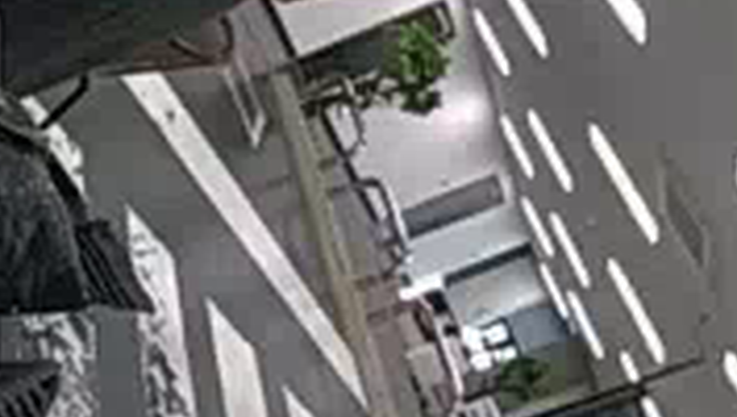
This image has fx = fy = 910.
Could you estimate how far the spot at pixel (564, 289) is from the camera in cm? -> Looks like 796 centimetres.
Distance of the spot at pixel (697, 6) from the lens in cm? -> About 471 centimetres from the camera.
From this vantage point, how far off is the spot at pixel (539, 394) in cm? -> Approximately 807 centimetres.
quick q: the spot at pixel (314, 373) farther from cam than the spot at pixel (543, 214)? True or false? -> False.
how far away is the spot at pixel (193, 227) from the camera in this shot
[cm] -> Depth: 420 centimetres.
